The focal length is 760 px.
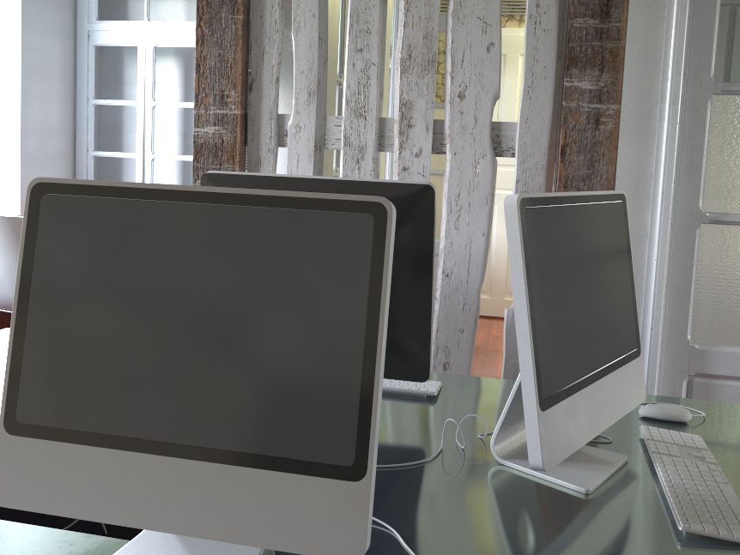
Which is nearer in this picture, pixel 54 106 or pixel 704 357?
pixel 704 357

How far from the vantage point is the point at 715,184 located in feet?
7.93

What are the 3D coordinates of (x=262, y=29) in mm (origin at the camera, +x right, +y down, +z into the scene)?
(-381, -876, 2635)

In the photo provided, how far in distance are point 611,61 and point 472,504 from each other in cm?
168

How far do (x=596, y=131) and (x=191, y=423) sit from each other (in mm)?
1873

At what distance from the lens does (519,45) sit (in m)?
5.76

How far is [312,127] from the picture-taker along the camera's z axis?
8.70 feet

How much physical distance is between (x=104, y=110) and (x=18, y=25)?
118 centimetres

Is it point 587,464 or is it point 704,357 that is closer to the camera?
point 587,464

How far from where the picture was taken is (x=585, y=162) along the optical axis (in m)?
2.43

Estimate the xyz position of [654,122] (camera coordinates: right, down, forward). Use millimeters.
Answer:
(899, -491, 2370)

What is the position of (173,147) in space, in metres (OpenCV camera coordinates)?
(-1.70, -1.13, 6.55)

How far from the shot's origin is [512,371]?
263cm

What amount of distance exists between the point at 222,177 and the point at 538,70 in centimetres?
135

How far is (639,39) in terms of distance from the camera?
2343 millimetres

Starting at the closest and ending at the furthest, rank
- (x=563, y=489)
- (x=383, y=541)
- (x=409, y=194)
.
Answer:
(x=383, y=541) < (x=563, y=489) < (x=409, y=194)

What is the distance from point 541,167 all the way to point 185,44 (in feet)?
14.3

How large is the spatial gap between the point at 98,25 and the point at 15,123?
43.8 inches

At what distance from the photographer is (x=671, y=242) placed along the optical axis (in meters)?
2.42

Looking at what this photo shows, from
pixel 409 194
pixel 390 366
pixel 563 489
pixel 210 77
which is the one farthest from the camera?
pixel 210 77

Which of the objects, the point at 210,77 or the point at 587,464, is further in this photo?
the point at 210,77

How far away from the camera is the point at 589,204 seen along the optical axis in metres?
1.34

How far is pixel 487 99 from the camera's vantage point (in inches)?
98.9
